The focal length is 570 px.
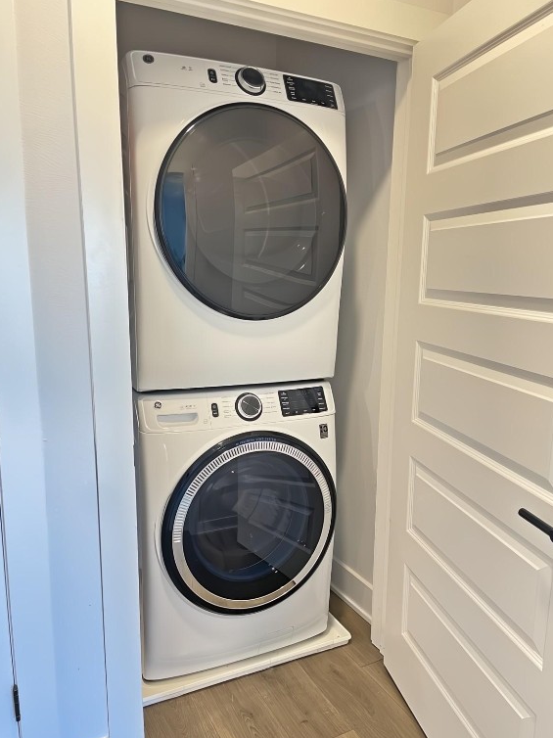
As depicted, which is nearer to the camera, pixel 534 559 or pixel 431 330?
pixel 534 559

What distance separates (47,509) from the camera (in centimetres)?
130

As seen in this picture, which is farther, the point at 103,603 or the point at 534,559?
the point at 103,603

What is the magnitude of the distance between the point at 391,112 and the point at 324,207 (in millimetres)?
401

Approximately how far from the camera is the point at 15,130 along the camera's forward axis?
1153mm

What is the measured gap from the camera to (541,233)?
1125mm

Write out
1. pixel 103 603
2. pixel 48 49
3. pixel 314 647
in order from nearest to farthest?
pixel 48 49
pixel 103 603
pixel 314 647

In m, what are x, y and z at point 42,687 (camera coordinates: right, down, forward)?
(-0.57, 0.77, 1.36)

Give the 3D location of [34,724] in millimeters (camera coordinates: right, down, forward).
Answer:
(-588, 866, 1371)

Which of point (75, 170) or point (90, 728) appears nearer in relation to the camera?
point (75, 170)

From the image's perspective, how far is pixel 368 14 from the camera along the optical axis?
148 centimetres

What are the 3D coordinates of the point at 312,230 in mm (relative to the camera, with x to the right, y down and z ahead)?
(110, -421, 1720)

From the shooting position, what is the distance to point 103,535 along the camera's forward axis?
1362 mm

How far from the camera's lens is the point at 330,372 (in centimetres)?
188

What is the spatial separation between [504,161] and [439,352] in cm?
50

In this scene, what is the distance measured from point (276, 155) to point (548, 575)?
127 cm

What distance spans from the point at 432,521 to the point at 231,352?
29.1 inches

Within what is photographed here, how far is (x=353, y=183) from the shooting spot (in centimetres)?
204

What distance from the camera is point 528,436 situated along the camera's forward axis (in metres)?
1.17

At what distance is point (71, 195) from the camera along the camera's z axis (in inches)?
48.0

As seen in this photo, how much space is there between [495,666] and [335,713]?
0.63 meters

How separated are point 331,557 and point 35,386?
1164 millimetres

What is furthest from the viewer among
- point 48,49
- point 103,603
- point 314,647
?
point 314,647
